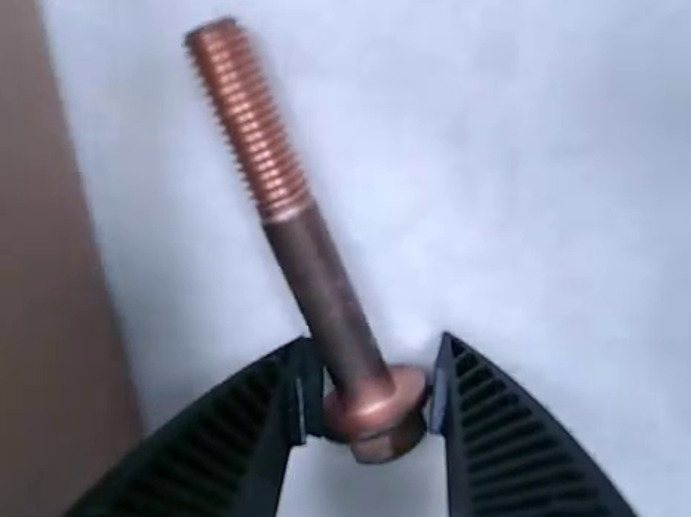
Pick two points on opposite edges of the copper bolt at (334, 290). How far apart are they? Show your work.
True size ≈ 8.2 cm
Opposite edges: (232, 18), (397, 456)
Size in the image = sqrt((397 - 232)^2 + (456 - 18)^2) = 468 px
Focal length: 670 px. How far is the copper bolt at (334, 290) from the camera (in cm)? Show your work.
Distance from the camera = focal length * true size / size in the image = 670 * 8.2 / 468 = 11.7 cm
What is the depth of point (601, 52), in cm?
11.1
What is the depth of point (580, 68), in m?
0.112
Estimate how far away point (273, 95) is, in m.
0.117
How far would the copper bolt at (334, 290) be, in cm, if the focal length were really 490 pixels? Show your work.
Distance from the camera = focal length * true size / size in the image = 490 * 8.2 / 468 = 8.6 cm
